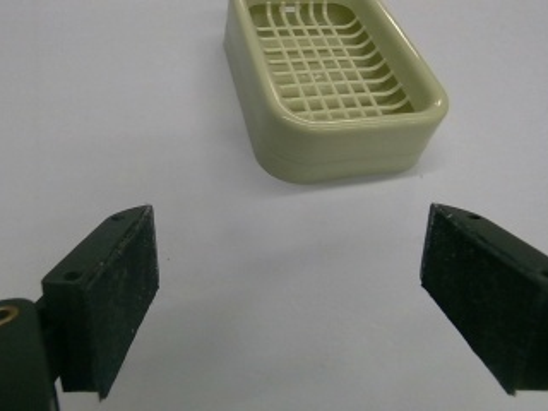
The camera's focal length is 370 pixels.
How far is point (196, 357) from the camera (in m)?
0.127
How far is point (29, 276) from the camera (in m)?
0.136
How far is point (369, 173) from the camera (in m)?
0.176
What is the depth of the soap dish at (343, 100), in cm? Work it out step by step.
Physical size ≈ 9.7 cm
Edge pixels: (237, 91), (444, 91)
Size in pixels = 444 − 237 = 207 px
Distance = focal length × physical size ÷ size in pixels = 370 × 9.7 ÷ 207 = 17.3 cm
